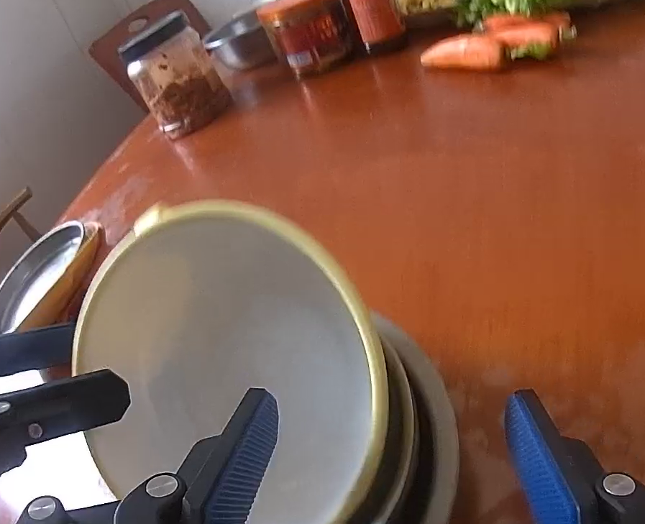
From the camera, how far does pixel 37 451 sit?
0.268 meters

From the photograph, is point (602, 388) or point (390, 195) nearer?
point (602, 388)

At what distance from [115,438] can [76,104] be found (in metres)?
1.375

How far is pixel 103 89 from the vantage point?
1.273 metres

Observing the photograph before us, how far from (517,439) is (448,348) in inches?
4.09

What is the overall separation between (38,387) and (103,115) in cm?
143.0

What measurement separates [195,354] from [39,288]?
0.325m

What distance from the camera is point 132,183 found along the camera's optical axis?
1.607 feet

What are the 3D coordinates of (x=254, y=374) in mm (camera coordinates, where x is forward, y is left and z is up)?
(154, 25, -39)

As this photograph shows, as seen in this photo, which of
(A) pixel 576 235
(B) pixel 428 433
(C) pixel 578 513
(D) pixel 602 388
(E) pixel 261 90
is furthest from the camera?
(E) pixel 261 90

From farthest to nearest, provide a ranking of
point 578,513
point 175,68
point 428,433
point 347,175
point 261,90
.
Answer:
point 261,90 > point 175,68 > point 347,175 > point 428,433 > point 578,513

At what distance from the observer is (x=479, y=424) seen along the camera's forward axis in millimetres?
172

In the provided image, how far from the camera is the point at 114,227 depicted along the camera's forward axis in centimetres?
43.2

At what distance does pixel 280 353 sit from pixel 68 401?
0.076 meters

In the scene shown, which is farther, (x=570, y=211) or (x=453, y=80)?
(x=453, y=80)

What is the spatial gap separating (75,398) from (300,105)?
1.263ft

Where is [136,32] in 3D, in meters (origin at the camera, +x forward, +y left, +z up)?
(1.117, 0.577, 0.675)

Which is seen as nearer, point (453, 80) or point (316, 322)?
point (316, 322)

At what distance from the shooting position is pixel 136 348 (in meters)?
0.154

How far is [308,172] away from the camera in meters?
0.349

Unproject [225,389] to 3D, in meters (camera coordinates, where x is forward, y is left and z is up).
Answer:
(0.158, 0.037, -0.047)

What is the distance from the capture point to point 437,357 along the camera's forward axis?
7.95 inches

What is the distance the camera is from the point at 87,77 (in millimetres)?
1205
